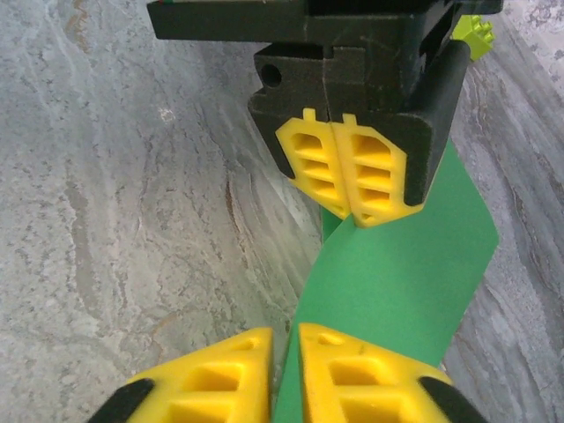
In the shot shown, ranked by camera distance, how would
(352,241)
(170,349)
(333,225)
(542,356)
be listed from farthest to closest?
(542,356)
(333,225)
(352,241)
(170,349)

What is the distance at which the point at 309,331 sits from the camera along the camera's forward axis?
0.09 metres

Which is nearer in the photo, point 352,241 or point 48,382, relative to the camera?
point 48,382

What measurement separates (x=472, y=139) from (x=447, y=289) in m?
0.16

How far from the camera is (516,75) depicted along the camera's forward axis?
1.302 feet

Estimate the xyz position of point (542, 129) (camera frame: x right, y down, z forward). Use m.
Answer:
(0.286, -0.091, 0.376)

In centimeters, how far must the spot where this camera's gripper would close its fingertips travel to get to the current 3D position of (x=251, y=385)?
3.2

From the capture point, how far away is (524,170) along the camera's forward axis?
1.026 ft

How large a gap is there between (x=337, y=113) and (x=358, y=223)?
6.1cm

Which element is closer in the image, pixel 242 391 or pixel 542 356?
pixel 242 391

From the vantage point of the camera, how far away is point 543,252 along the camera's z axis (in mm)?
274

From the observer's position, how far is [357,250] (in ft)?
0.47

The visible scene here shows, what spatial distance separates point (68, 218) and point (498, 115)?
1.190 ft

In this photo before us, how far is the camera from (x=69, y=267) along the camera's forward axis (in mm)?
109

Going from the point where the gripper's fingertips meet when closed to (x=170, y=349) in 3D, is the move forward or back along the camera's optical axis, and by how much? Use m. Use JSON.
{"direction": "forward", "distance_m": 0.022}

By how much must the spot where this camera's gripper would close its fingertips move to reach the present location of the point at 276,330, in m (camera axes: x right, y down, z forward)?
(-0.004, 0.012, 0.044)

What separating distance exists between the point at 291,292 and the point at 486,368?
131 millimetres

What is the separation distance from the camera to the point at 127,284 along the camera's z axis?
0.12 meters

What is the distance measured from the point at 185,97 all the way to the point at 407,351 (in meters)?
0.15

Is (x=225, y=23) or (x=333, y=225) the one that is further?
(x=333, y=225)

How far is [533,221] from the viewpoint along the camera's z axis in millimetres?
285

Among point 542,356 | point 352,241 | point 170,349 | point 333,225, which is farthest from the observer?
point 542,356

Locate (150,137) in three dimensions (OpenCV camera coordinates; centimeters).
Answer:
(-5.4, -3.0, 13.9)

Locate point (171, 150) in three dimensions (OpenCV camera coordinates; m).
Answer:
(-0.046, -0.025, 0.142)

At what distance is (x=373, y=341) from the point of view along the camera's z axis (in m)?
0.14

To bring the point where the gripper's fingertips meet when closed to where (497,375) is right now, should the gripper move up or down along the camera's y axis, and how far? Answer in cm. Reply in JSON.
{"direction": "down", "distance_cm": 5.8}

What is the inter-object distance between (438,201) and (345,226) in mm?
92
